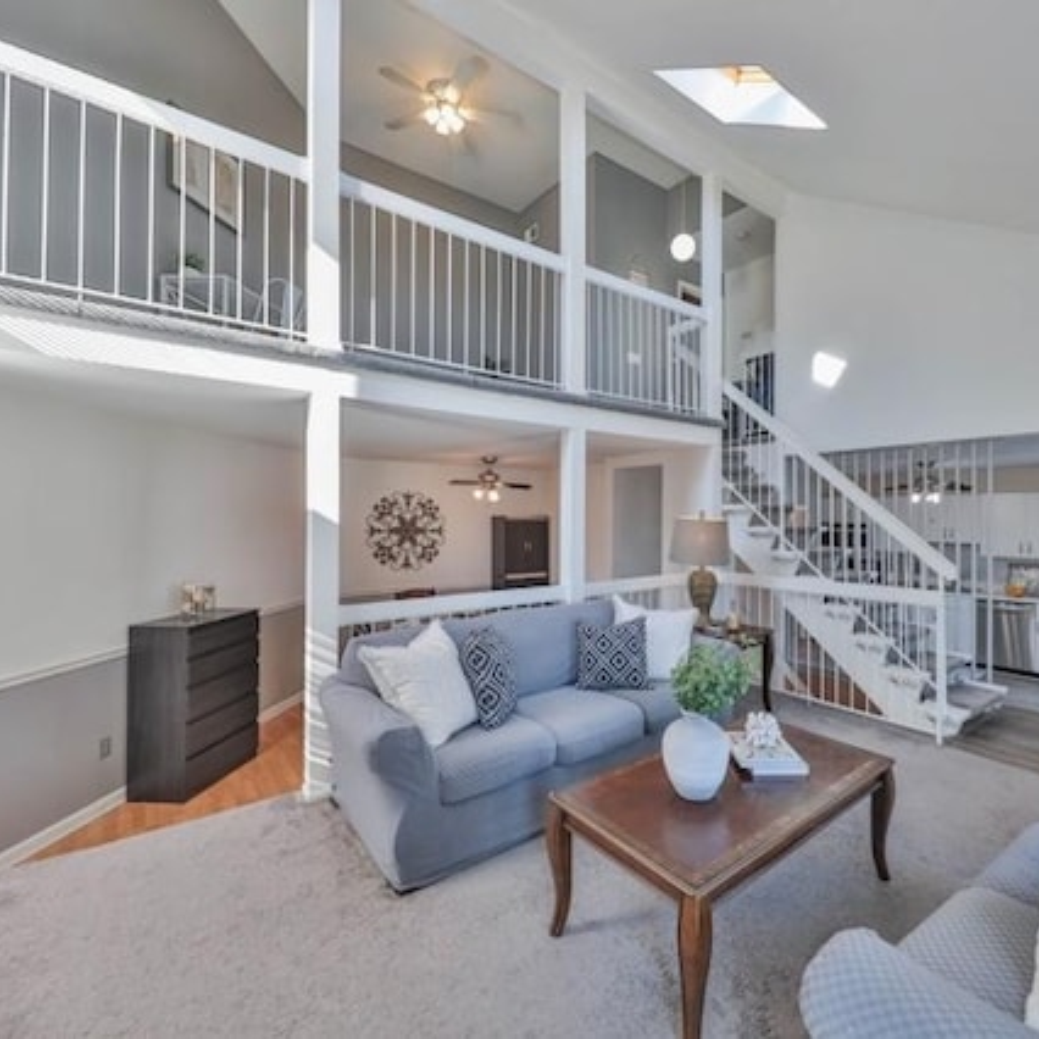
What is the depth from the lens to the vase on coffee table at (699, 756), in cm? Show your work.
Opposite edges: (695, 712), (695, 802)
Actual size parallel to the image plane ≈ 30.8 cm
Size in pixels = 802 - 712 = 90 px
Focal length ≈ 580 px
Depth = focal length · actual size / size in pixels = 580 · 30.8 / 90 = 198.5 cm
